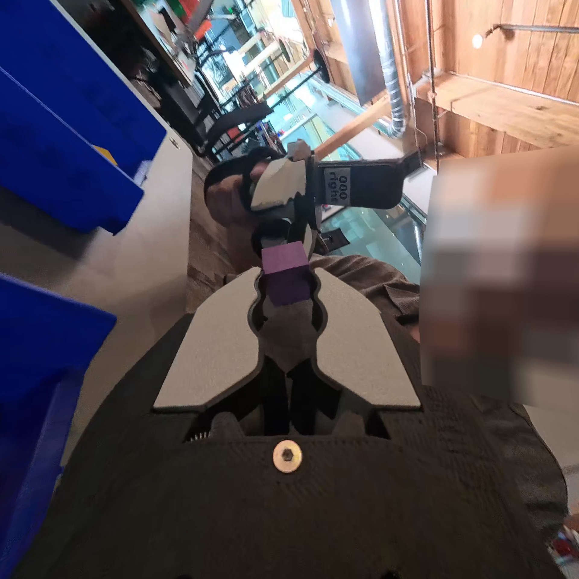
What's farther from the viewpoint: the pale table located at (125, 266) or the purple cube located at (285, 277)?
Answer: The pale table
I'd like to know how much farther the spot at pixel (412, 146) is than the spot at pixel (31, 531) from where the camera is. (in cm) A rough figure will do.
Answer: 409 centimetres
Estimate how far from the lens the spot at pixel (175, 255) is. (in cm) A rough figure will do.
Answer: 42 centimetres
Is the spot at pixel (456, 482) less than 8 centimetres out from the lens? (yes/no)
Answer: Yes
